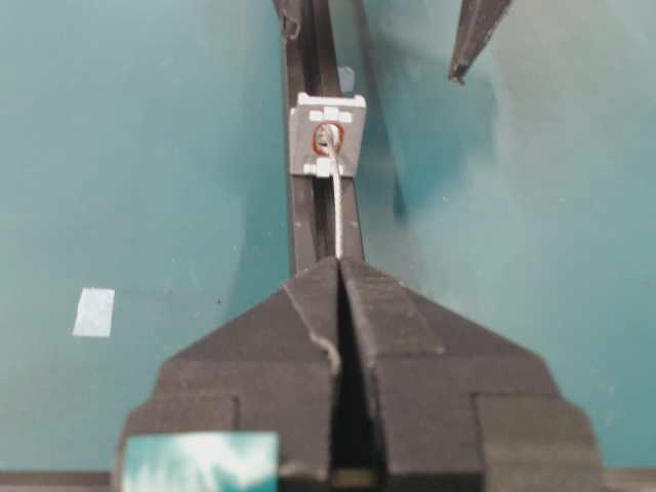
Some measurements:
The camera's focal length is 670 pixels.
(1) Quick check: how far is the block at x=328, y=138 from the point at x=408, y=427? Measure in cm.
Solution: 13.0 cm
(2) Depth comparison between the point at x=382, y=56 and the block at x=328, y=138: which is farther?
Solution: the point at x=382, y=56
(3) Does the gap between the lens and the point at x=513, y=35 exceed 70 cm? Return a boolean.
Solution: false
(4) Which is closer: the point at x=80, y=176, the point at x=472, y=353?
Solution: the point at x=472, y=353
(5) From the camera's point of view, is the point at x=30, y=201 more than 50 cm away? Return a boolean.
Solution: false
